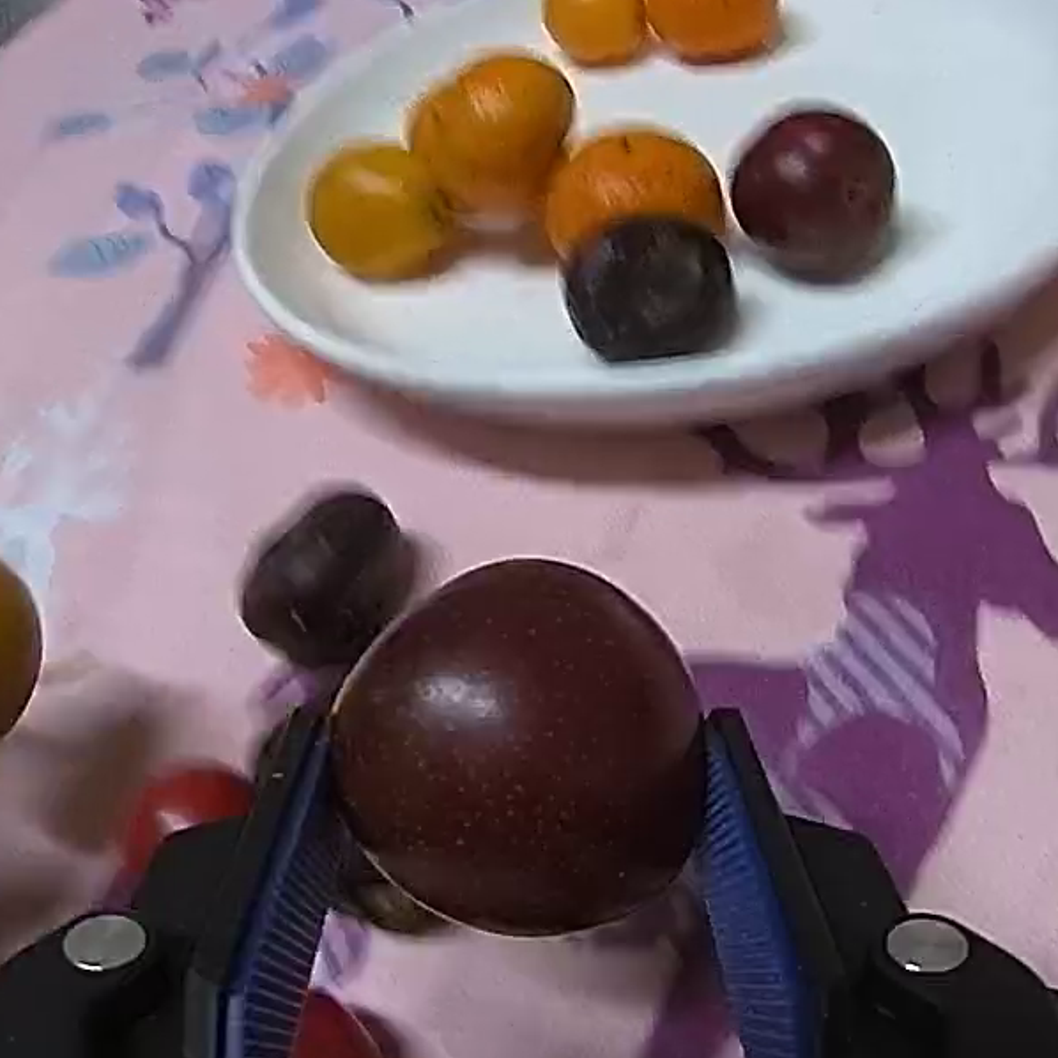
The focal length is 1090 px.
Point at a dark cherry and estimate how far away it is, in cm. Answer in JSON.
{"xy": [517, 740], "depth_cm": 10.2}
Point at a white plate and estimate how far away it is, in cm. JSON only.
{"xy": [1000, 92], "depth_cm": 28.0}
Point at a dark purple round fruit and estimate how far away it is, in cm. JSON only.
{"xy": [812, 188], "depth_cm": 23.2}
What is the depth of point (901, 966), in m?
0.074
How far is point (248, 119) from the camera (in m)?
0.420
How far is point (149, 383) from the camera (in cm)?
30.9
